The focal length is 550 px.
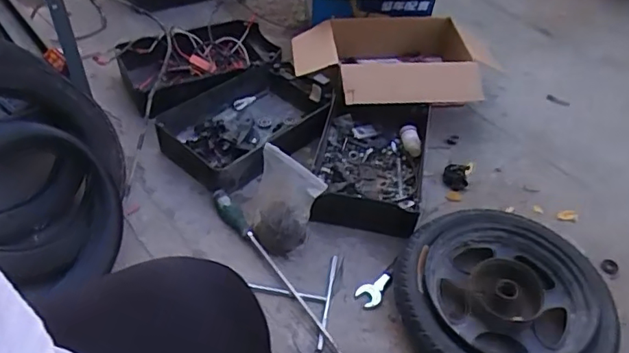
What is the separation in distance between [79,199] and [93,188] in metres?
0.033

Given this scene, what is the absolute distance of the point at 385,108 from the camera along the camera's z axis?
1208 mm

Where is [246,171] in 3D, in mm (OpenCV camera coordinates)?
(-136, -11, 1101)

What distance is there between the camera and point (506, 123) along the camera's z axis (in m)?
1.337

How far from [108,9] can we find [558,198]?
4.304ft

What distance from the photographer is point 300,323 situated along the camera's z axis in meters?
0.890

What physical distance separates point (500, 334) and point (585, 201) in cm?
40.5

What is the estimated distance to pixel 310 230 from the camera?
1.032 meters

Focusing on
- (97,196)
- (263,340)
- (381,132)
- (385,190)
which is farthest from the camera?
(381,132)

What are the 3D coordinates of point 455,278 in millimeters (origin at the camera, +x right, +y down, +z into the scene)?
(238, 172, 919)

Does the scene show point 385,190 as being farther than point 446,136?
No

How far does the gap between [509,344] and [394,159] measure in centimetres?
46.6

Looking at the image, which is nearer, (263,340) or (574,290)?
(263,340)

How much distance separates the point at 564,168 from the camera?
3.860 feet

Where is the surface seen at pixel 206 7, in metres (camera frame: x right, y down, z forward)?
(-0.326, -0.511, 1.662)

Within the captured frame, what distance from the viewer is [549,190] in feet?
3.754

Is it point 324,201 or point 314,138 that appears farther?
point 314,138

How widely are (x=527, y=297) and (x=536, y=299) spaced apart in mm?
13

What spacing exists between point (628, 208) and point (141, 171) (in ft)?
3.252

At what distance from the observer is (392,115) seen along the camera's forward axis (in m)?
1.211

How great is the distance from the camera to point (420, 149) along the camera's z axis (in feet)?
3.901

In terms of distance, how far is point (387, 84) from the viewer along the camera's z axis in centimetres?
118.9

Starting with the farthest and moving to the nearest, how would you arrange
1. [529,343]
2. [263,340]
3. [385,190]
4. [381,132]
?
[381,132] > [385,190] > [529,343] > [263,340]
